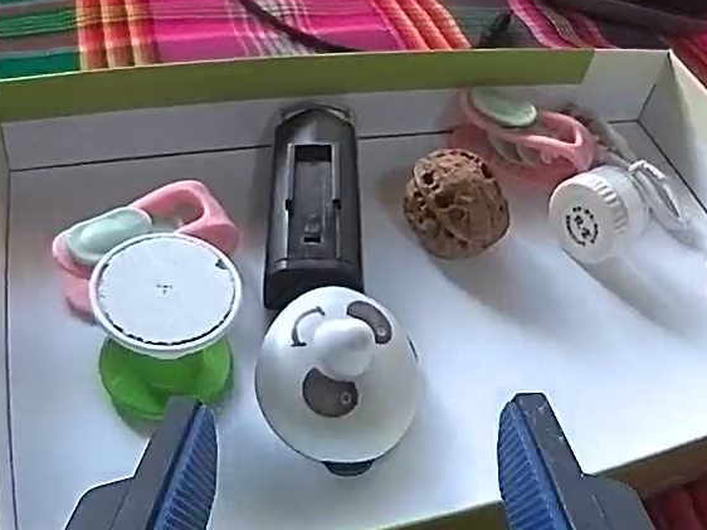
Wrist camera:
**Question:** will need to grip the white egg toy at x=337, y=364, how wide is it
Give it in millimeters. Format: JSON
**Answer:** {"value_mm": 41}

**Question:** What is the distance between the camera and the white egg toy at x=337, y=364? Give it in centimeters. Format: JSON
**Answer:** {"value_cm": 17.2}

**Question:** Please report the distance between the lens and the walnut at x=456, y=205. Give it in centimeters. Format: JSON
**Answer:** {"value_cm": 21.6}

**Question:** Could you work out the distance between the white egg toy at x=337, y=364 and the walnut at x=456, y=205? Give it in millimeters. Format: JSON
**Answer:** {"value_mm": 65}

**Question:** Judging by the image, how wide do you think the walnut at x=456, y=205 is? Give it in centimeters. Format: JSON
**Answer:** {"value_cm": 2.8}

